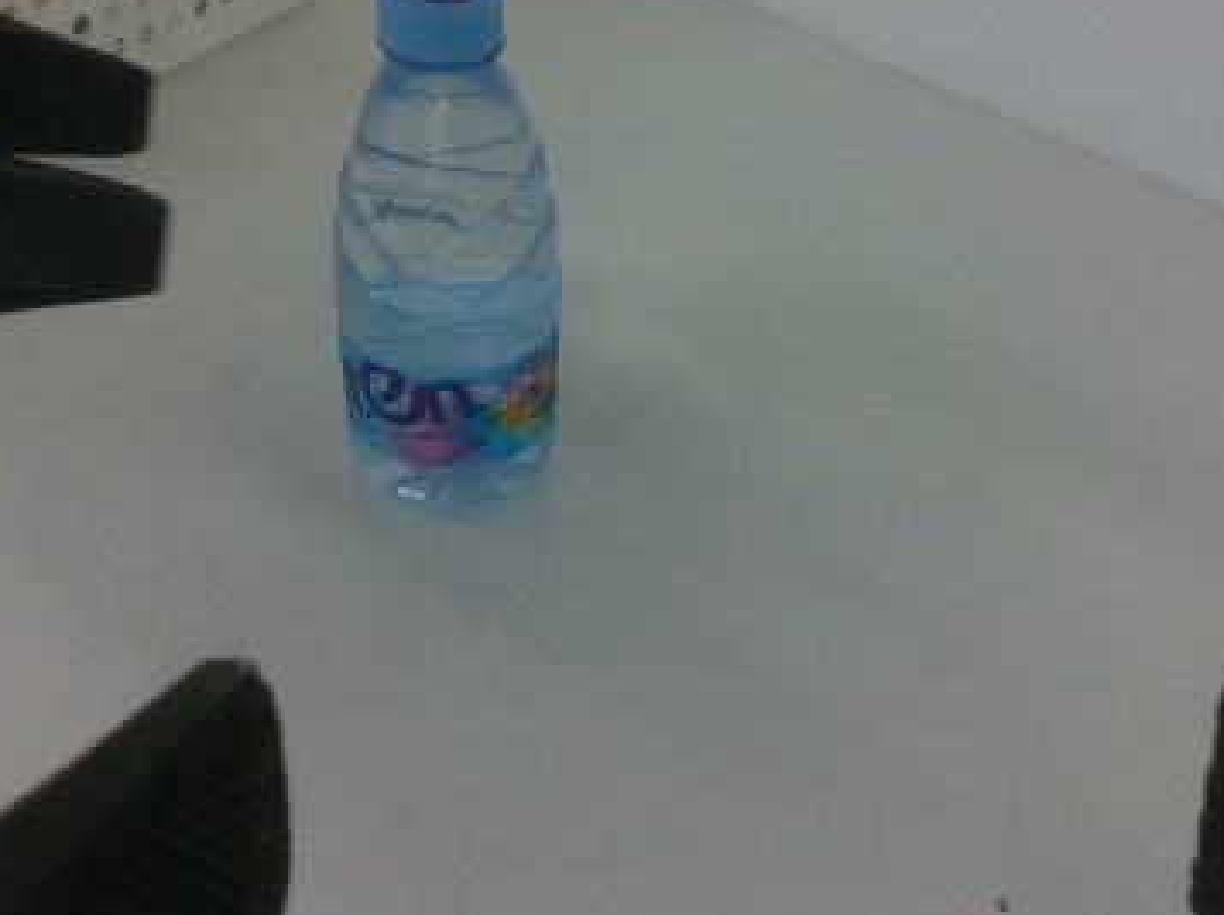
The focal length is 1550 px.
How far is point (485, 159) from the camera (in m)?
0.397
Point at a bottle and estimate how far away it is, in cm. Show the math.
Pixel: (447, 214)
Edges: (334, 236), (557, 236)
Size in pixels = 557 − 334 = 223 px
Actual size ≈ 6.0 cm
Depth = focal length × actual size ÷ size in pixels = 1550 × 6.0 ÷ 223 = 41.7 cm
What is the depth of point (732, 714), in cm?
41.6
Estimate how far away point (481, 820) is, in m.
0.385
